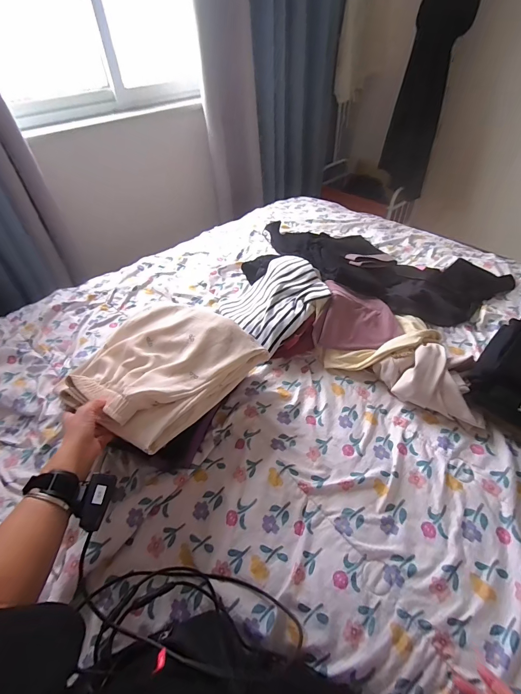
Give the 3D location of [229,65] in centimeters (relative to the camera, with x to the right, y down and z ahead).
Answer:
(-13.3, -120.9, 142.6)

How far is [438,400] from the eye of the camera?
2.259 feet

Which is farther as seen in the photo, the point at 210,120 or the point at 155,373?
the point at 210,120

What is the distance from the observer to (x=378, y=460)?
0.653m

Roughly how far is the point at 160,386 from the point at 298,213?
3.674ft

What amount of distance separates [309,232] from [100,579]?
119.5 cm

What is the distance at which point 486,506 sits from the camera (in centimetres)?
58.2

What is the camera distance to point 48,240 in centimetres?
142.7

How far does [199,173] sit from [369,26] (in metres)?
1.130

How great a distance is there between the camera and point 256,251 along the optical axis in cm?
118.6

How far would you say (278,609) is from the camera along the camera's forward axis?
0.511 m

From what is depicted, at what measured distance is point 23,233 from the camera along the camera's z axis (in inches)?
53.24

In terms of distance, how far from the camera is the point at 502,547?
54.0cm

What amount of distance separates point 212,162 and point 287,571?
1.737 m

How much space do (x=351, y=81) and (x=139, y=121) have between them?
1228 millimetres

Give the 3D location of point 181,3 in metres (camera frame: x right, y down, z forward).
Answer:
(-0.333, -1.445, 1.394)

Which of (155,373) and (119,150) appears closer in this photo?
(155,373)

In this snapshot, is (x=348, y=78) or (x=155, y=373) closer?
(x=155, y=373)

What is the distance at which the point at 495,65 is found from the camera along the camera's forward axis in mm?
1837

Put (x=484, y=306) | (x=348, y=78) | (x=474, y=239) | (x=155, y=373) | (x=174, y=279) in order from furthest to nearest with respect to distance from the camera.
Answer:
(x=474, y=239), (x=348, y=78), (x=174, y=279), (x=484, y=306), (x=155, y=373)

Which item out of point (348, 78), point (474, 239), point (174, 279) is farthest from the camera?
point (474, 239)

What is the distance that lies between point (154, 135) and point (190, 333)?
1.423 meters

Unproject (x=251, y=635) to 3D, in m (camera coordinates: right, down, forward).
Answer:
(-0.014, 0.434, 0.498)
